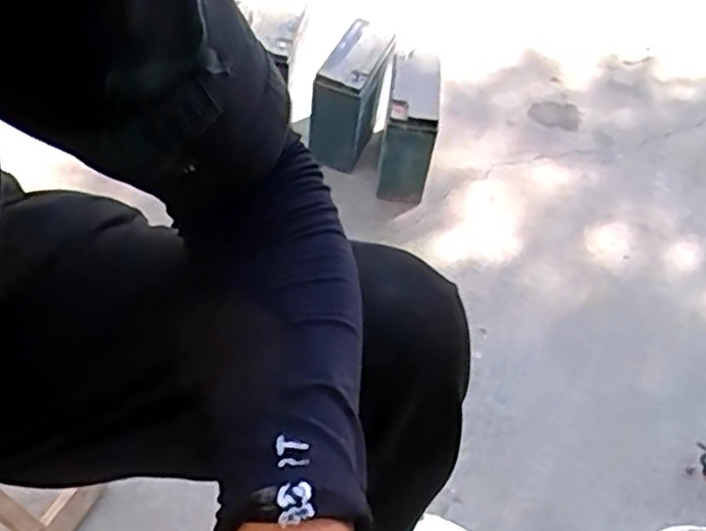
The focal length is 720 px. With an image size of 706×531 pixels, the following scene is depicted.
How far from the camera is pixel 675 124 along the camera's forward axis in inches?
52.78

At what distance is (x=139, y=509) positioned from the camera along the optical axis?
77.8 cm

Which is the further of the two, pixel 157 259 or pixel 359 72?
pixel 359 72

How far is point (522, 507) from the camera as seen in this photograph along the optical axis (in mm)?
843

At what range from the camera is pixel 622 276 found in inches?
42.87

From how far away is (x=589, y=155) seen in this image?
125.2 cm

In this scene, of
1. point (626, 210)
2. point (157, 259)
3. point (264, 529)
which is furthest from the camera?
point (626, 210)

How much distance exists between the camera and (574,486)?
862 millimetres

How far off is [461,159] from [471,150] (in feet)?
0.129

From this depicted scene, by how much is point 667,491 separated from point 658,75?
2.883 ft

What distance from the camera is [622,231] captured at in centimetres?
113.0

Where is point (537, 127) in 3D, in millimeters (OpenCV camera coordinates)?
(321, -240, 1259)

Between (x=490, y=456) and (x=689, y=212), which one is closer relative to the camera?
(x=490, y=456)

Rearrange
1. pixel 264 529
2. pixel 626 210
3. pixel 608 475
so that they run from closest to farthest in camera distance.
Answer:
pixel 264 529, pixel 608 475, pixel 626 210

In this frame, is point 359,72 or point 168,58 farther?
point 359,72

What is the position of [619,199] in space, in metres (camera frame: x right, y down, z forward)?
(0.441, -0.109, 1.199)

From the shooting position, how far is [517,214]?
1.134 meters

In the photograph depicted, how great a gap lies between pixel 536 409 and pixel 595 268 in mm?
273

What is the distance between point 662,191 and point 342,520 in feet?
3.658

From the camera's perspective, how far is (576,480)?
0.868m

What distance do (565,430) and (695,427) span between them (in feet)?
0.569

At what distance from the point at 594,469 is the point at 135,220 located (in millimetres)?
655

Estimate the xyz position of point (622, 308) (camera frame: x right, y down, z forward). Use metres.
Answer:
(0.393, 0.063, 1.055)
